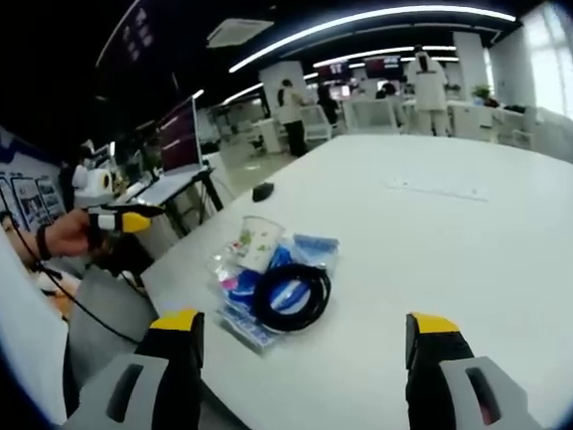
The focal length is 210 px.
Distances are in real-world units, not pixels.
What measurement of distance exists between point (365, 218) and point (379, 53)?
5694mm

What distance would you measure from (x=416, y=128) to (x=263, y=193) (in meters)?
2.711

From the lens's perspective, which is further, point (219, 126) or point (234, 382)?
point (219, 126)

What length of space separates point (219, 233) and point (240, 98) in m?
5.146

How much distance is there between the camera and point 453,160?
536mm

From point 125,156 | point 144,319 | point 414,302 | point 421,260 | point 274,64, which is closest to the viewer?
point 414,302

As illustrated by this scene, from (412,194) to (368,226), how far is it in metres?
0.168

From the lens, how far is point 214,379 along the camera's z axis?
8.16 inches

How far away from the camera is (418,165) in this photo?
1.859 ft

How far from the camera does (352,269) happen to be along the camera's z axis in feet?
1.045

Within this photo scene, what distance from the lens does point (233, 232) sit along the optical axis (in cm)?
52.7

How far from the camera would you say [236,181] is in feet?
11.047

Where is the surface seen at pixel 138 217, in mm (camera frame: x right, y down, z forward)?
(-227, 4, 264)

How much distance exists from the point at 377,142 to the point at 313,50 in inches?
194.04

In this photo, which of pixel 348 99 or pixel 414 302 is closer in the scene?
pixel 414 302

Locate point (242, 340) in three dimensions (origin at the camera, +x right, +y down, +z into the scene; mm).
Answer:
(-65, 179, 259)

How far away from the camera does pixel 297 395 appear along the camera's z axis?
0.566 ft

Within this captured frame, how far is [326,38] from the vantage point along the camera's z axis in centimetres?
353.4

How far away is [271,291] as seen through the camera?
295mm

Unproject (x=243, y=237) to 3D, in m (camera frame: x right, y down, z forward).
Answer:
(-0.070, 0.037, 0.340)

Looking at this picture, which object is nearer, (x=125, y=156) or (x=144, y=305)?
(x=144, y=305)

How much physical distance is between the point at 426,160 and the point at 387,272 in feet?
1.712

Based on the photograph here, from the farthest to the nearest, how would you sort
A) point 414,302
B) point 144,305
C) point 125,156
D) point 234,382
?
point 125,156 > point 144,305 > point 414,302 > point 234,382
